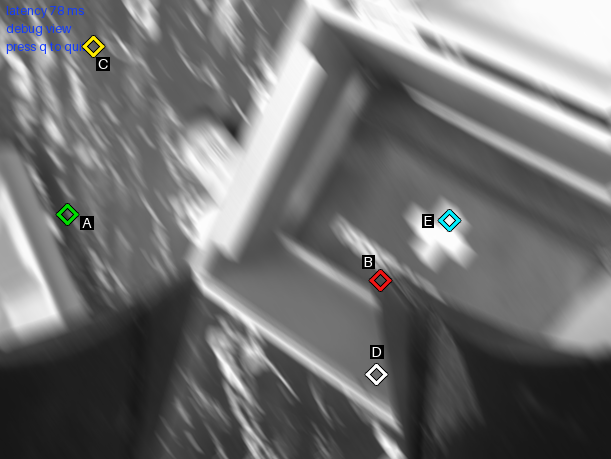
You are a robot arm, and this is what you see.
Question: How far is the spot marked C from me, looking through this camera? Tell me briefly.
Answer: Roughly 0.354 meters from the viewpoint.

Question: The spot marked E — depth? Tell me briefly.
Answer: 0.238 meters, roughly.

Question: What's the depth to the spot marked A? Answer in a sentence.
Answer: Its depth is about 0.401 meters.

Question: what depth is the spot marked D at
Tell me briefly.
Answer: Roughly 0.207 meters from the viewpoint.

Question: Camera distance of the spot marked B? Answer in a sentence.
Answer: The camera is 0.142 meters from the spot marked B.

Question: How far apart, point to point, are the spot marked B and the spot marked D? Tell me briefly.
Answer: Looks like 0.089 meters.

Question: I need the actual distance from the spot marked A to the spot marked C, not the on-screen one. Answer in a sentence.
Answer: I get 0.174 meters.

